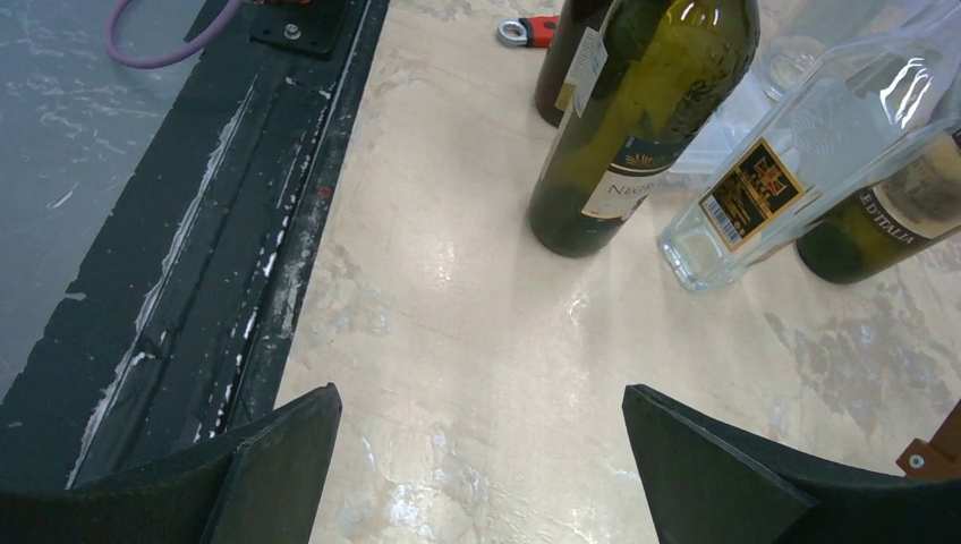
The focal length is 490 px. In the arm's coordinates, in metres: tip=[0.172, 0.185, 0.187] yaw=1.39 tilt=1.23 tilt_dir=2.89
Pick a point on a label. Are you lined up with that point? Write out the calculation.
Label: pixel (755, 192)
Going straight down, the gripper lands at: (424, 472)
Error right in the image ≈ 0.195 m
Error up in the image ≈ 0.159 m
Image right, in the arm's axes = (cos(yaw), sin(yaw)) = (cos(1.39), sin(1.39)) = (0.180, 0.984)
Image up, in the arm's axes = (-sin(yaw), cos(yaw)) = (-0.984, 0.180)
Move = error right × image right + error up × image up = 0.195 × (0.180, 0.984) + 0.159 × (-0.984, 0.180) = (-0.121, 0.221) m
Goal = tip + move = (0.172, 0.185) + (-0.121, 0.221) = (0.051, 0.406) m
Length of the move = √((-0.121)² + 0.221²) = 0.252 m
Lined up (within 0.02 m)? 0.252 ≥ 0.02, so no
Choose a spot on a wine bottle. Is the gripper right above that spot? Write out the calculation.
Wine bottle: pixel (555, 67)
Going straight down, the gripper lands at: (424, 472)
Error right in the image ≈ 0.090 m
Error up in the image ≈ 0.317 m
Image right, in the arm's axes = (cos(yaw), sin(yaw)) = (cos(1.39), sin(1.39)) = (0.180, 0.984)
Image up, in the arm's axes = (-sin(yaw), cos(yaw)) = (-0.984, 0.180)
Move = error right × image right + error up × image up = 0.090 × (0.180, 0.984) + 0.317 × (-0.984, 0.180) = (-0.296, 0.146) m
Goal = tip + move = (0.172, 0.185) + (-0.296, 0.146) = (-0.124, 0.331) m
Length of the move = √((-0.296)² + 0.146²) = 0.330 m
Lined up (within 0.02 m)? 0.330 ≥ 0.02, so no
